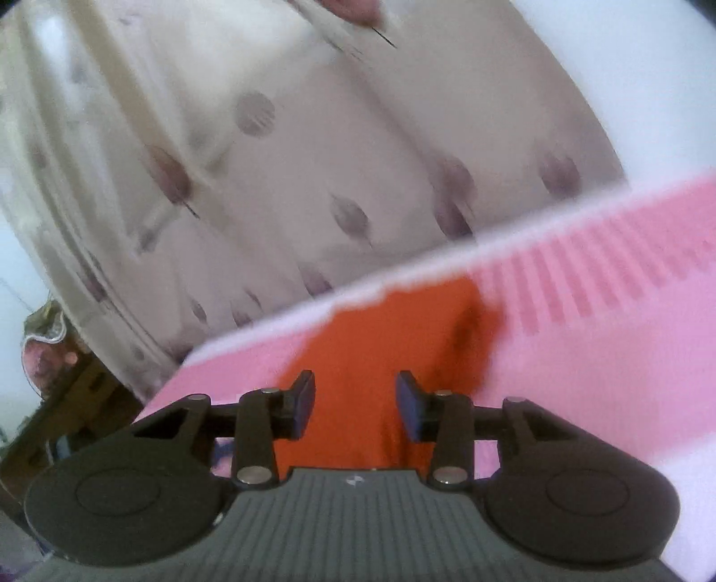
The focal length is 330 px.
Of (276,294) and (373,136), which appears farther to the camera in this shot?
(276,294)

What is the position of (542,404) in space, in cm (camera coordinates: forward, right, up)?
(18.2, 12.0, -6.7)

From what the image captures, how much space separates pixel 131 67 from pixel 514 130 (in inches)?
26.62

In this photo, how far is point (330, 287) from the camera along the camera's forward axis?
0.610 meters

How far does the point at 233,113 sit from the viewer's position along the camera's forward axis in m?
0.458

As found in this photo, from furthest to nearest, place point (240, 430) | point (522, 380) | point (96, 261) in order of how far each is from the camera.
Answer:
point (96, 261) > point (522, 380) > point (240, 430)

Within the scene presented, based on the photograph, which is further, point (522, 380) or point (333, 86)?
point (333, 86)

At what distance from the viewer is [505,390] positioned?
211mm

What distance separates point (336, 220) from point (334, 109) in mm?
181

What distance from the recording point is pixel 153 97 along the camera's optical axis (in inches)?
17.47

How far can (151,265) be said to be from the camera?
2.410ft

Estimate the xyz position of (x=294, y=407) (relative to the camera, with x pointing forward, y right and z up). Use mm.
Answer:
(99, -19, -33)

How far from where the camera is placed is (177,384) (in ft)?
2.246

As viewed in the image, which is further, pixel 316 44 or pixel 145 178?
pixel 145 178

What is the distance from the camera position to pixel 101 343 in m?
0.996

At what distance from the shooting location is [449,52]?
12.42 inches

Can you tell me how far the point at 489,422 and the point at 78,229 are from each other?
100.5 cm

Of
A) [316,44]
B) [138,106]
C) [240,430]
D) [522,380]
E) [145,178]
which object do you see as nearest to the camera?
[240,430]

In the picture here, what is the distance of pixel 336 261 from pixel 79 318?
1.096 meters

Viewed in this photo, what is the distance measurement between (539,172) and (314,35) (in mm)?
367

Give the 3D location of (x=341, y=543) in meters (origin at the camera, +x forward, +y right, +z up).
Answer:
(0.039, -0.002, -0.035)

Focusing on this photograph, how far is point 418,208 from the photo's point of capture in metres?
0.472

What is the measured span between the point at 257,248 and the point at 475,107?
0.444 meters
